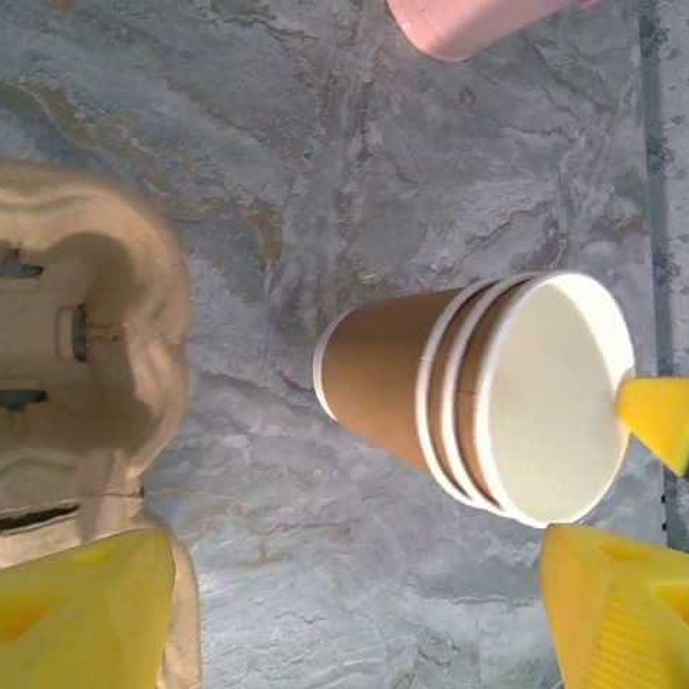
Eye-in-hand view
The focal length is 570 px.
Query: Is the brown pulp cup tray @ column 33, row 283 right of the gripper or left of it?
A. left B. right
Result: A.
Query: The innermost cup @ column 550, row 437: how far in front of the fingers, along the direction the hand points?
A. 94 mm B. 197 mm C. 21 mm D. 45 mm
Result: A.
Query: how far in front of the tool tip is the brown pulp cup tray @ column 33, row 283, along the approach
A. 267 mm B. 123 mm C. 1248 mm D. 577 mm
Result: B.
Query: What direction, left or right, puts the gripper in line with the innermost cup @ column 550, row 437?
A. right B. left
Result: A.
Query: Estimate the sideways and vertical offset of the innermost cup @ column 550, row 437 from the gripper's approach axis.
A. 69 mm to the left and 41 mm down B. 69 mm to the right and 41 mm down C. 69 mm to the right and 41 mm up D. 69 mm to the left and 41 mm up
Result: B.
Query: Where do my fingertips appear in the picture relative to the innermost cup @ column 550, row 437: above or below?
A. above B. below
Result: B.
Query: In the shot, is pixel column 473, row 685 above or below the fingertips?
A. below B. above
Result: A.
